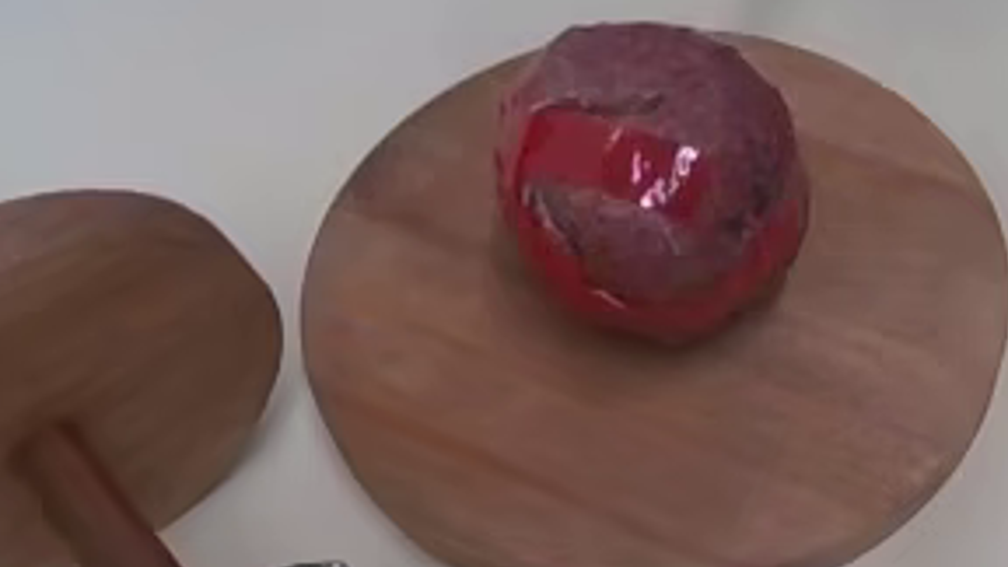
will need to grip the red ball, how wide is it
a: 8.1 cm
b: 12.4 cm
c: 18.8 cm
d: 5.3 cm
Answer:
d: 5.3 cm
